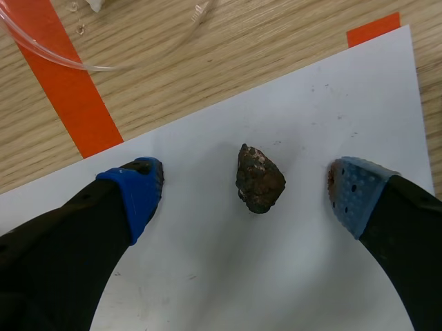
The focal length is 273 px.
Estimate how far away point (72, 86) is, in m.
0.11
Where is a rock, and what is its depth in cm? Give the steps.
Location: (260, 181)
Edge pixels: (237, 163), (275, 201)
Apparent span = sqrt((275 - 237)^2 + (201 - 163)^2) = 54 px
Actual span ≈ 2.0 cm
Distance = focal length * actual span / apparent span = 273 * 2.0 / 54 = 10.1 cm
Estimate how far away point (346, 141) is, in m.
0.11
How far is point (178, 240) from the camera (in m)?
0.13
